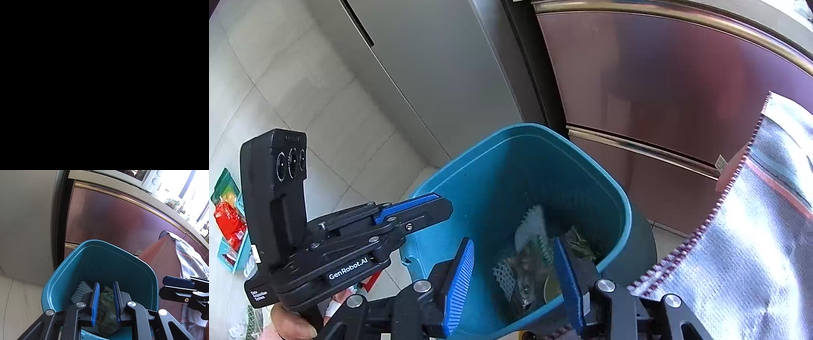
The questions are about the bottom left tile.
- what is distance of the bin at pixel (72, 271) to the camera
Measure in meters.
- The depth is 0.204 meters.
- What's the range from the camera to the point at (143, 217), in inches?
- It's about 17.4 inches away.
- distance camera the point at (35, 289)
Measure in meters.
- I'd estimate 0.664 meters.
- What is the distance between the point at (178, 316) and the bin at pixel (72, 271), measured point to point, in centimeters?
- approx 22.3 centimeters
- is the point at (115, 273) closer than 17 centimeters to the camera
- nope
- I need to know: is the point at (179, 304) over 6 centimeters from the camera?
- yep
